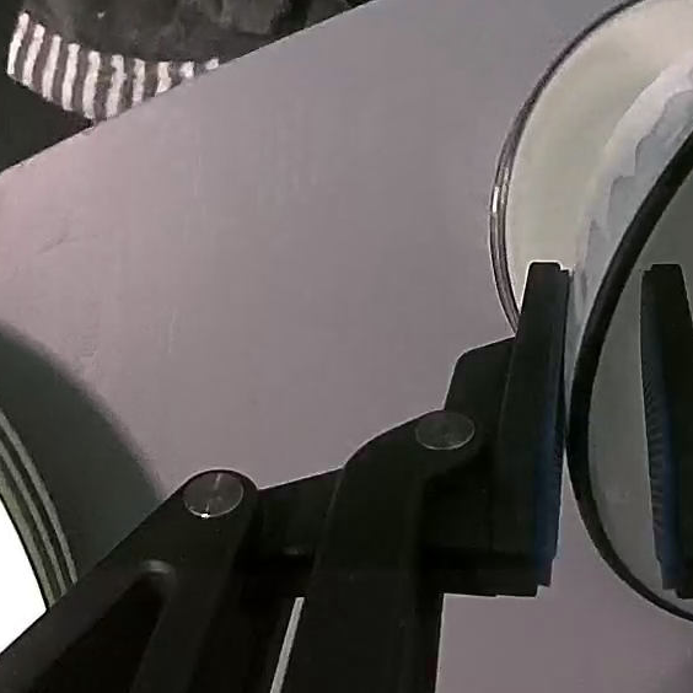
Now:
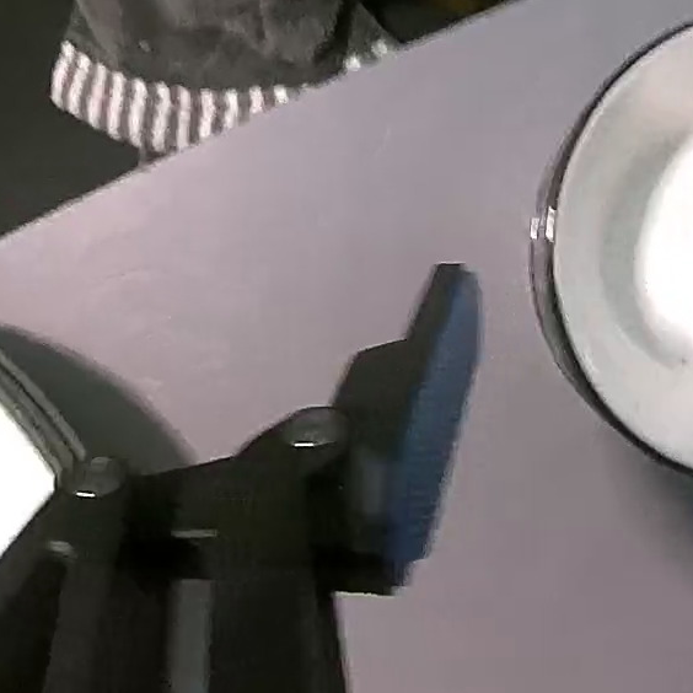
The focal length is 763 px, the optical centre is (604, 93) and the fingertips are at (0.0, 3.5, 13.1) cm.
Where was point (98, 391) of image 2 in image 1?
[31, 368]
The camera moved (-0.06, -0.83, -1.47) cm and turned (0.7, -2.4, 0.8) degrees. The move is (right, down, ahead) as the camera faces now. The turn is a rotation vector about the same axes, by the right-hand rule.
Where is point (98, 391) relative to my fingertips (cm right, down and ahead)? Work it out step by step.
In image 1: (31, 368)
Lens distortion: too large to triangulate
Depth ≈ 19.7 cm
Right of the camera ≈ -16.7 cm
Down from the camera ≈ 9.8 cm
From the fingertips = (right, down, depth) - fingertips = (-16.7, 9.8, 19.7) - (0.0, 3.5, 13.1) = (-16.7, 6.3, 6.6) cm
Between the fingers? no
